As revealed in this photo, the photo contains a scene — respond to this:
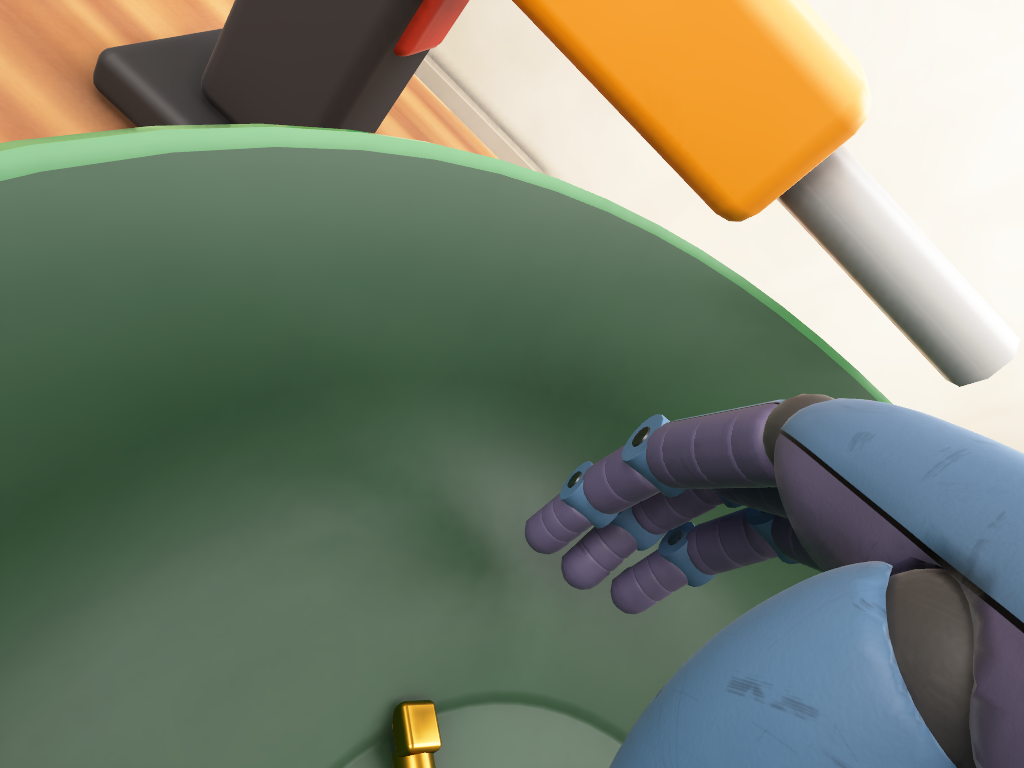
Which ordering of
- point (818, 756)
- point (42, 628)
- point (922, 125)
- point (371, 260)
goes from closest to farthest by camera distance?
point (818, 756)
point (42, 628)
point (371, 260)
point (922, 125)

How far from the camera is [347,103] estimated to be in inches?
10.13

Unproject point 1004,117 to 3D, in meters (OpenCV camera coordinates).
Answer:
(1.160, -0.628, 1.668)

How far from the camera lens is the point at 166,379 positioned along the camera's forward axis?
14.0 cm

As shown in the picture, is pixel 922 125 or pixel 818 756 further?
pixel 922 125

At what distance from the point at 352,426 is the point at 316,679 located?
0.067 meters

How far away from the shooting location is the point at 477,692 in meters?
0.223

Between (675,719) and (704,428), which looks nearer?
(675,719)

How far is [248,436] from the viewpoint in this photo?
17.0 cm

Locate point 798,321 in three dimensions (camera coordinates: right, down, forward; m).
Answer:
(0.103, -0.022, 0.254)

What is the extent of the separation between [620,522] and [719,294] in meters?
0.085

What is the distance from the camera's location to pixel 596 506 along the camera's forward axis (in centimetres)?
20.0

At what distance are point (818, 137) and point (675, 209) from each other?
1.938 m

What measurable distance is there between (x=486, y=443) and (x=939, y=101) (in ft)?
6.302

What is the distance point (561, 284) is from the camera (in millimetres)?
214

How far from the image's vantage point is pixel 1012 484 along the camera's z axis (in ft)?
0.267

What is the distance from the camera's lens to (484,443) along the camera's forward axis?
9.20 inches

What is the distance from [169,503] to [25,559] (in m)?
0.031

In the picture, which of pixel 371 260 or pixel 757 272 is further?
pixel 757 272

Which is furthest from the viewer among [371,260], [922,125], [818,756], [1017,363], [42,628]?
[1017,363]

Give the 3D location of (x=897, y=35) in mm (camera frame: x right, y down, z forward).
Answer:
(903, -817, 1660)

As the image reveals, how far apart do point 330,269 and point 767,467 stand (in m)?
0.102

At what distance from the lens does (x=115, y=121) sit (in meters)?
0.270
